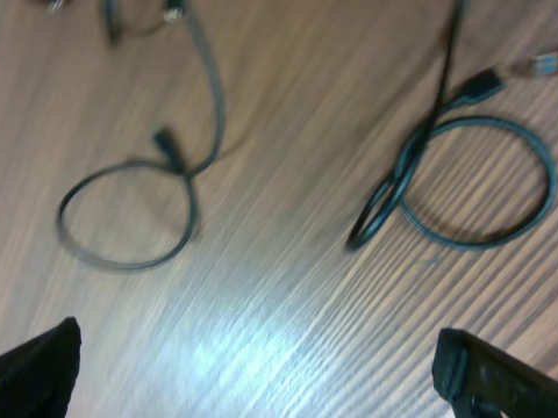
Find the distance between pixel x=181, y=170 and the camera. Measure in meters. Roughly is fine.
Roughly 0.34 m
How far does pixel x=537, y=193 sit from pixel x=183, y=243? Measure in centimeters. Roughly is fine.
Roughly 27 cm
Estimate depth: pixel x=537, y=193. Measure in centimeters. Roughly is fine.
Roughly 23 cm
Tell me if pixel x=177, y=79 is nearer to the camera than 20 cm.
No
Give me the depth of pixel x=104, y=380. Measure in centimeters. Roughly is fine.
Roughly 40 cm
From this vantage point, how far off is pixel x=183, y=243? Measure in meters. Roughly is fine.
Roughly 0.34 m
